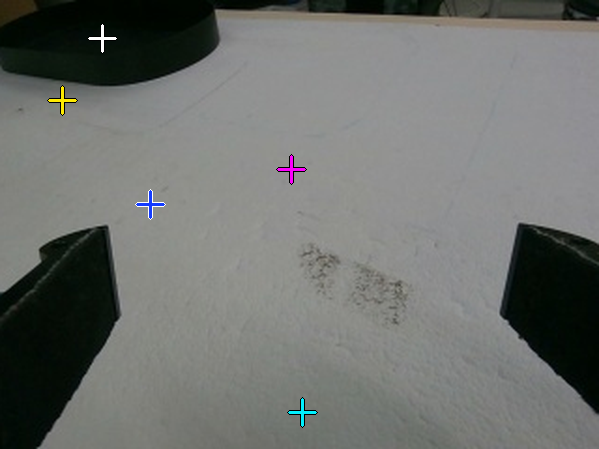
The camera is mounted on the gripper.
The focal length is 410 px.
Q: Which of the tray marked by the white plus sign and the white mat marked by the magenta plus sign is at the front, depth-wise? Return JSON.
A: {"result": "white mat"}
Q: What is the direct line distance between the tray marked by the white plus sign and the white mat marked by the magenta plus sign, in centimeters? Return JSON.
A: {"result_cm": 38.1}
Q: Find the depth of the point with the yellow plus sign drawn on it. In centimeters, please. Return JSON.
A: {"result_cm": 34.8}
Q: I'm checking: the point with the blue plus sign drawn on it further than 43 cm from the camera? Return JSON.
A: {"result": false}
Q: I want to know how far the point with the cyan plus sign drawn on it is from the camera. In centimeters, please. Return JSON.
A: {"result_cm": 13.4}
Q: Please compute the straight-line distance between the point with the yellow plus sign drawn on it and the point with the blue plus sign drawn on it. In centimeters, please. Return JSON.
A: {"result_cm": 20.7}
